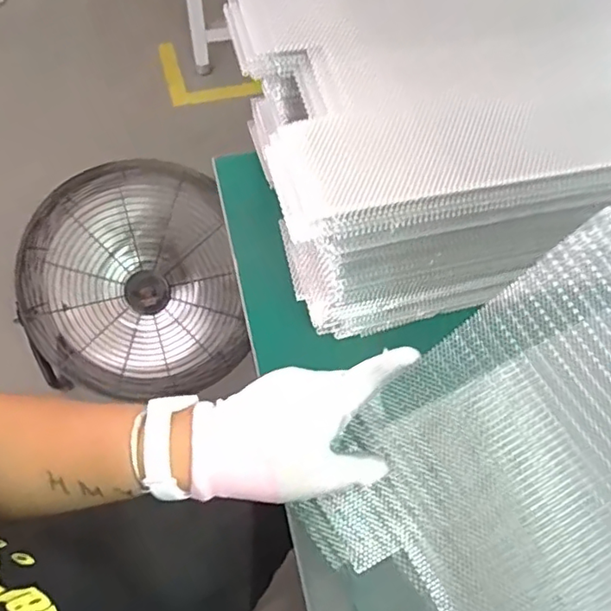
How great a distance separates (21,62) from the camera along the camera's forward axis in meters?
1.73

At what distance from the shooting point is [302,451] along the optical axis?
370mm

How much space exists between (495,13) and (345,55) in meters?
0.14

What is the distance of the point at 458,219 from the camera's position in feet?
1.38

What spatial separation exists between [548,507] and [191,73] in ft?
5.26

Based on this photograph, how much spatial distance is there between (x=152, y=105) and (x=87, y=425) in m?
1.55

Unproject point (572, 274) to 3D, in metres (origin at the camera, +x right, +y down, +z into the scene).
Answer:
(0.192, -0.022, 0.411)

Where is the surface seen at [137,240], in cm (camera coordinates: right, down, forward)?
(-30.0, -11.6, 102.8)

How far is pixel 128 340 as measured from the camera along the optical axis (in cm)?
104.4

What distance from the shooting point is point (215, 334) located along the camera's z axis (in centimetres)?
106.9

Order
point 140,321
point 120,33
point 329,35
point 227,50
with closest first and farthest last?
point 329,35, point 140,321, point 227,50, point 120,33

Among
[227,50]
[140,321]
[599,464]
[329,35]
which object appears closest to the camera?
[599,464]

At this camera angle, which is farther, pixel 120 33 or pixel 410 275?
pixel 120 33

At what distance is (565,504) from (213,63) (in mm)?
1575

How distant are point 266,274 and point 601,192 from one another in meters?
0.75

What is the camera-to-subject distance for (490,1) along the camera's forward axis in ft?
1.61

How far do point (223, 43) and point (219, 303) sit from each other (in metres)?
0.93

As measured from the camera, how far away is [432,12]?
18.98 inches

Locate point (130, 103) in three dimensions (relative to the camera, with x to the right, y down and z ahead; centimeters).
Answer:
(-53.0, -61.4, 175.3)

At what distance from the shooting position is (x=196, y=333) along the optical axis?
1065 mm

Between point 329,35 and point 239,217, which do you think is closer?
point 329,35

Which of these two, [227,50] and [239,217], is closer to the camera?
[239,217]

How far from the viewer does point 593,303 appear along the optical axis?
0.41 m
